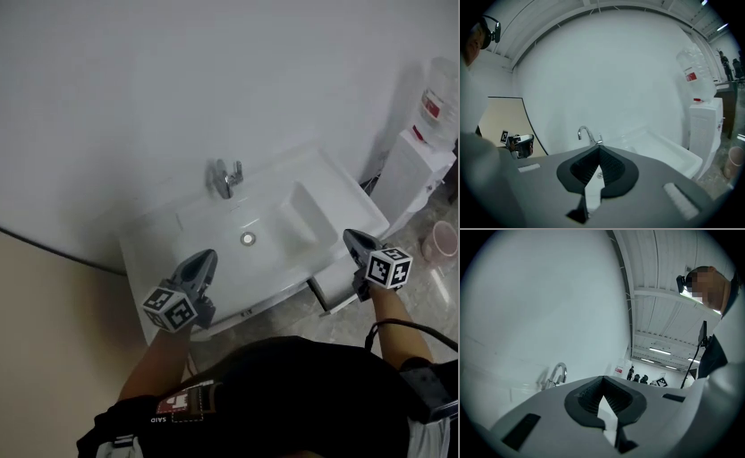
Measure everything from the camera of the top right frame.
I'd like the distance from the camera to the chrome faucet at pixel column 590, row 135. [m] No need to be exact.
Approximately 0.57 m.
what is distance of the point at column 628, row 72 to the camera
[m] No need to be exact.
Approximately 0.55 m.
Need to know the nearer one: the point at column 655, row 144 or the point at column 607, row 101.
The point at column 655, row 144.
